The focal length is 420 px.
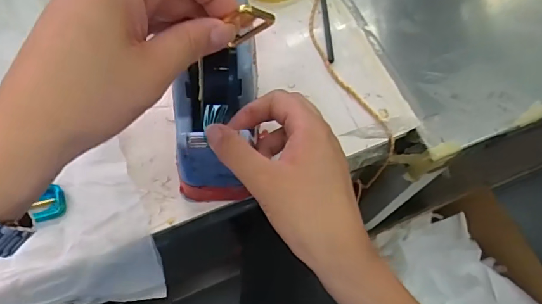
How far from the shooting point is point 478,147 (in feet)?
3.545

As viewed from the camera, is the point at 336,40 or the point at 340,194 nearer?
the point at 340,194

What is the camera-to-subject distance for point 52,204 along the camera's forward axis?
1.206ft

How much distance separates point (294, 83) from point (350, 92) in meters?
0.058

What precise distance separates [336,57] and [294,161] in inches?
8.66

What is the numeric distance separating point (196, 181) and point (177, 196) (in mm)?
50

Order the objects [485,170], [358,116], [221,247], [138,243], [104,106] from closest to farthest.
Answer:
[104,106], [138,243], [358,116], [221,247], [485,170]

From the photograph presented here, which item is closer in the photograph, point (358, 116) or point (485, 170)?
point (358, 116)

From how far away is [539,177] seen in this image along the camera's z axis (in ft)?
4.454

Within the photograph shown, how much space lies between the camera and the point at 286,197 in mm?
276

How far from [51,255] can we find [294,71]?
0.303m

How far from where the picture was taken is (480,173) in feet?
3.637

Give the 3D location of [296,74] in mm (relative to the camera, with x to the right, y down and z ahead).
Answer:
(25, -82, 462)

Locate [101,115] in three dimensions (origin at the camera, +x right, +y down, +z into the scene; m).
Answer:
(-0.085, -0.018, 0.204)

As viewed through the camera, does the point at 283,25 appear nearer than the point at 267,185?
No

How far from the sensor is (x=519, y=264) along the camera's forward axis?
84.5 centimetres

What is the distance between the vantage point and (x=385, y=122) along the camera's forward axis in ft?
1.427

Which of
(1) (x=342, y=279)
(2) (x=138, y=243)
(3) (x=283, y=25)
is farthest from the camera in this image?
(3) (x=283, y=25)

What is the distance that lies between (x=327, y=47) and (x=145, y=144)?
219mm

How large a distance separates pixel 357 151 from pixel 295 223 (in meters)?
0.181

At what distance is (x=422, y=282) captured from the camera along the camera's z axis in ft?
2.694

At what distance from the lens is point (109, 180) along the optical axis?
392 millimetres

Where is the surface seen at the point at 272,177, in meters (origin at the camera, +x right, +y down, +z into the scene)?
(0.001, 0.017, 0.283)
